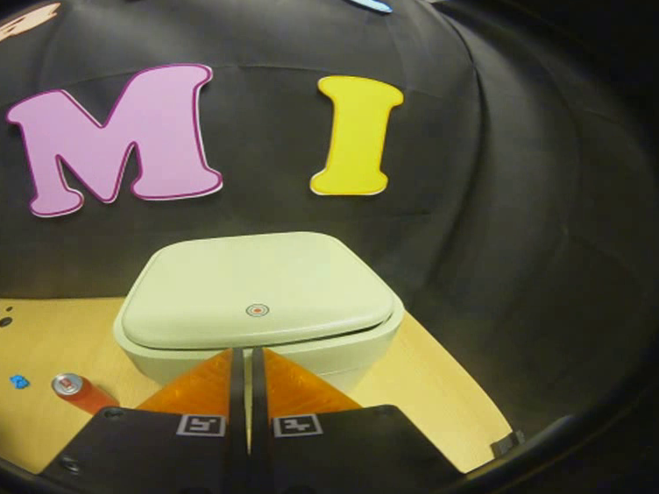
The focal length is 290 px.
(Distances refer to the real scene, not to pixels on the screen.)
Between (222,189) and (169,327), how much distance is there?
1.116 ft

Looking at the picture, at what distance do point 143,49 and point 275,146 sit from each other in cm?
29.5

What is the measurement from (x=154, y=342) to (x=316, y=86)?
18.21 inches

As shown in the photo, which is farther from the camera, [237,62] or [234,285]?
[237,62]

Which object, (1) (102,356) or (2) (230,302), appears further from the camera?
(1) (102,356)

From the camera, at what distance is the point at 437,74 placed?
453 mm

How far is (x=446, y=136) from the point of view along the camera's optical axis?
55.0 centimetres

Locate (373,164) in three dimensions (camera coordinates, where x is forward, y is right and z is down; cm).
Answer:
(52.5, 9.5, -18.1)

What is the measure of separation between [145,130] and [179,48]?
166mm

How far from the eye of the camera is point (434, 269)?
2.627ft

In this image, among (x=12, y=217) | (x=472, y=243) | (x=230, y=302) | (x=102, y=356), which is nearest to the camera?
(x=230, y=302)

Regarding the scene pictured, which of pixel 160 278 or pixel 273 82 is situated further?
pixel 273 82

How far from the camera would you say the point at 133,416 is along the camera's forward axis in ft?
0.183

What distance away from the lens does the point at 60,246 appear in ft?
1.151

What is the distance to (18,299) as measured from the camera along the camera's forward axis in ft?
1.272

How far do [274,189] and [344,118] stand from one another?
0.196 m

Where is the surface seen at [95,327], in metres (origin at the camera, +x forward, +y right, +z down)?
(0.443, -0.516, 0.218)

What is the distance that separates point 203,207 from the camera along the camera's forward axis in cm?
44.4

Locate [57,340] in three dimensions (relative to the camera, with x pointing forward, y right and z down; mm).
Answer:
(372, -602, 259)

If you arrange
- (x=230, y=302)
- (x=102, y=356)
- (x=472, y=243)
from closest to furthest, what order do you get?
(x=230, y=302), (x=102, y=356), (x=472, y=243)

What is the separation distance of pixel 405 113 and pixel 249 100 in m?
0.302

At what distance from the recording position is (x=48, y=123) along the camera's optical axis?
22.2cm

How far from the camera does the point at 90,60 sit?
20.9cm
